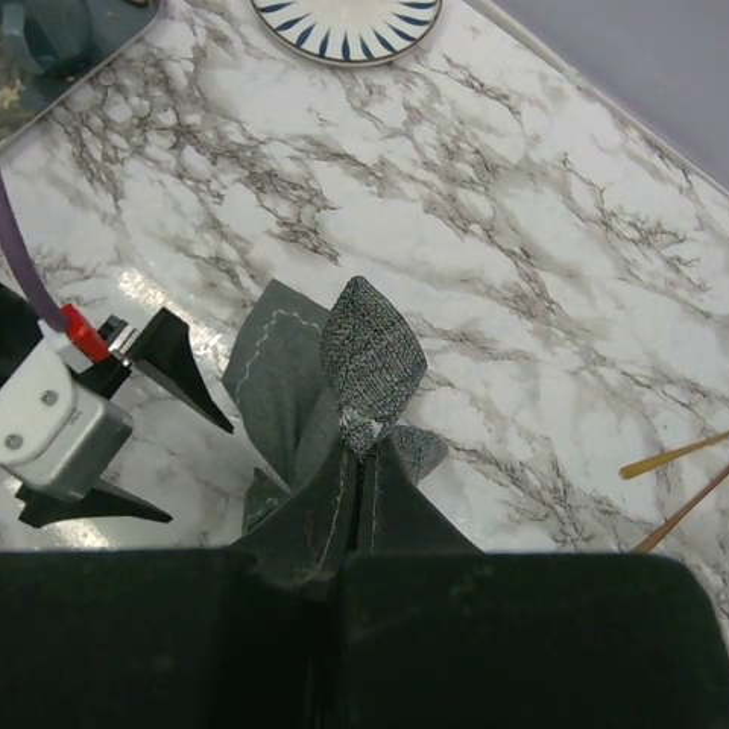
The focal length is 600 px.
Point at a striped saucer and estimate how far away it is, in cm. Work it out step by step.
Pixel: (331, 31)
Edges: (274, 33), (426, 33)
Size in pixels = 426 − 274 = 152 px
Actual size ≈ 15.4 cm
Distance = focal length × actual size ÷ size in pixels = 600 × 15.4 ÷ 152 = 60.8 cm
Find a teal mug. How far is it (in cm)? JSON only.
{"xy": [47, 34], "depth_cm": 49.8}
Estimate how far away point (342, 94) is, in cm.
59.4
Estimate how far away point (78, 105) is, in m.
0.558
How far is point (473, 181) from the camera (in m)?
0.586
